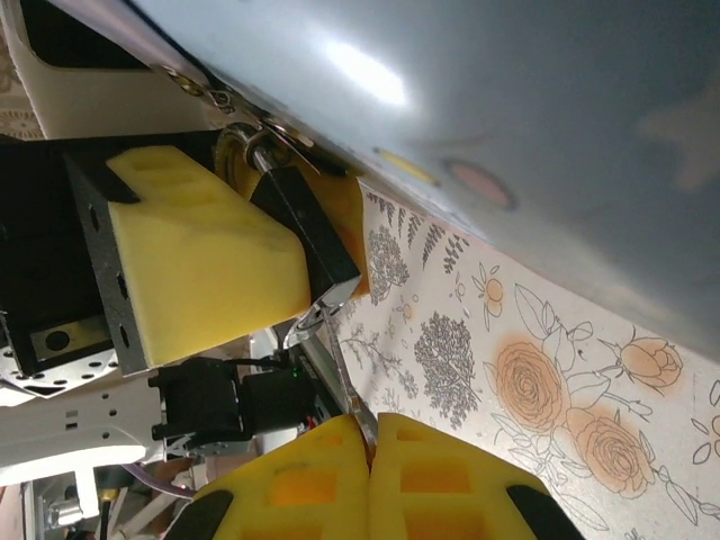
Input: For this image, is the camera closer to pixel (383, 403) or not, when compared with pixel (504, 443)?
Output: Nope.
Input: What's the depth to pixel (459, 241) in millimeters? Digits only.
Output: 222
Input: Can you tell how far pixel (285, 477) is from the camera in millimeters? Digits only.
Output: 71
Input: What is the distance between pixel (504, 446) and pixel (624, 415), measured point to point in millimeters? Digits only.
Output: 69
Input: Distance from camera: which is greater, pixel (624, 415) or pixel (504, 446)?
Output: pixel (504, 446)
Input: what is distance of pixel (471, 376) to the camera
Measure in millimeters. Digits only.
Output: 223
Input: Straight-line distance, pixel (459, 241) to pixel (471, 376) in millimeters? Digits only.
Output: 69
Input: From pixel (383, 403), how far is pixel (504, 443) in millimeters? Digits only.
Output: 125
